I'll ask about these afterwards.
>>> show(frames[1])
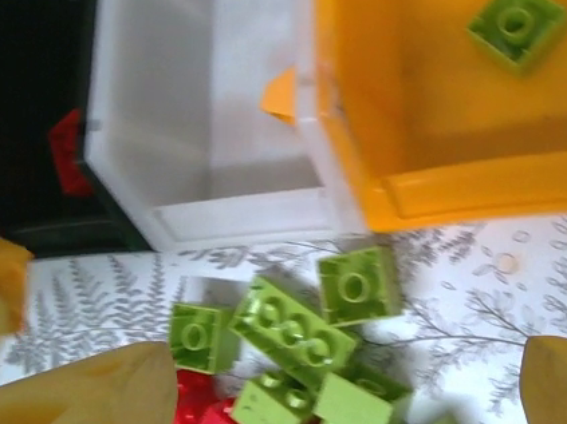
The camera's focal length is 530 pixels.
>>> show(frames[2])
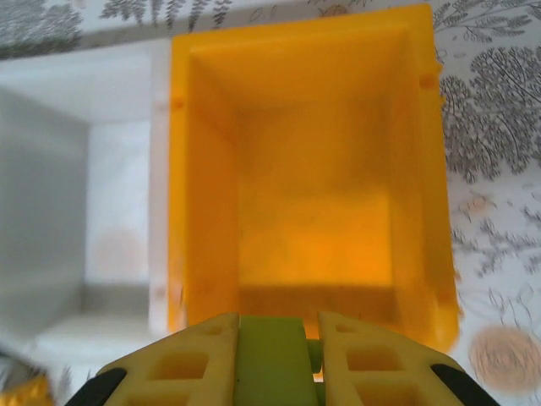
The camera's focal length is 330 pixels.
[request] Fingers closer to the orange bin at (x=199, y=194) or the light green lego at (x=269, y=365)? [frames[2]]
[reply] It's the light green lego.
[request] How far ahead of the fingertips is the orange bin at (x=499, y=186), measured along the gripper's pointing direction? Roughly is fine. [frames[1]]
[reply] Roughly 11 centimeters.
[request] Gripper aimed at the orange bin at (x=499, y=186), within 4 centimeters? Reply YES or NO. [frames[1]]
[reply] NO
